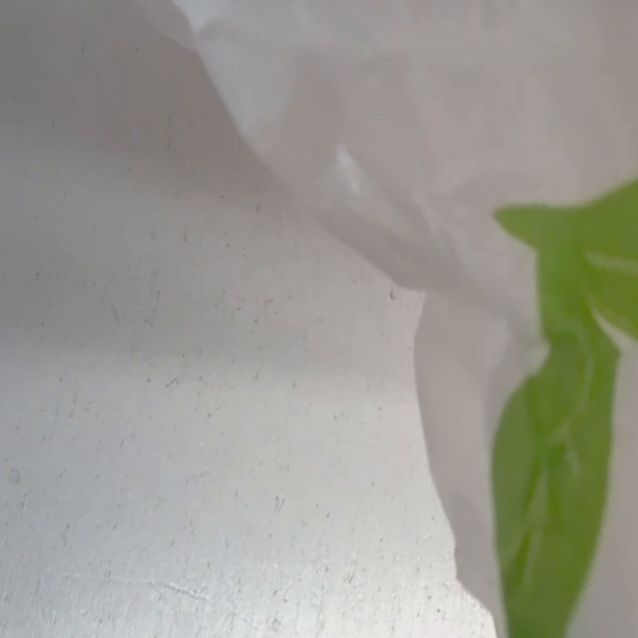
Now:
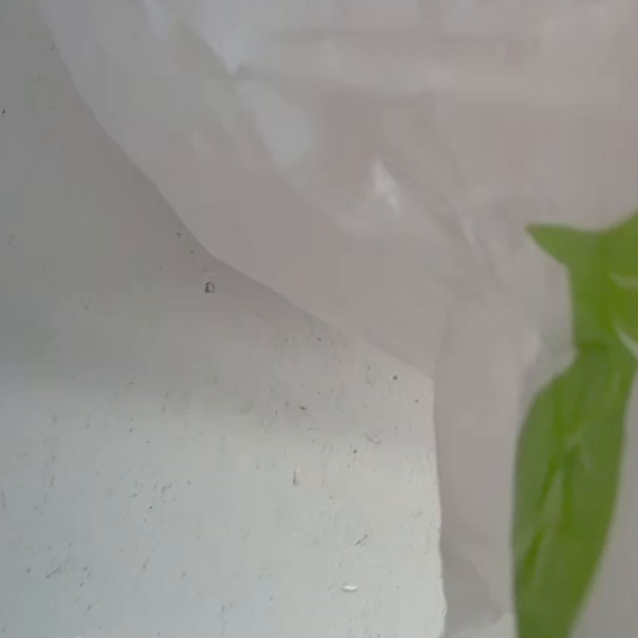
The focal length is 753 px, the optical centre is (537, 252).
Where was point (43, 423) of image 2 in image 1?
[146, 232]
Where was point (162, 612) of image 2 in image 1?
[281, 415]
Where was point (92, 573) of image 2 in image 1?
[210, 377]
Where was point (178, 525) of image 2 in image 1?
[287, 332]
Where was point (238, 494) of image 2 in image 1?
[343, 303]
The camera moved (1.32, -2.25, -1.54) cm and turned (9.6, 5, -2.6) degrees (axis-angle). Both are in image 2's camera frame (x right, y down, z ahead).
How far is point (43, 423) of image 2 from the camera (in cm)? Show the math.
Same point in image 1: (146, 232)
Lens distortion: small, but non-square pixels can throw off triangulation
Depth ≈ 22.2 cm
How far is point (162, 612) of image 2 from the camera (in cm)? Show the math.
Same point in image 1: (281, 415)
Lens distortion: small, but non-square pixels can throw off triangulation
Depth ≈ 23.4 cm
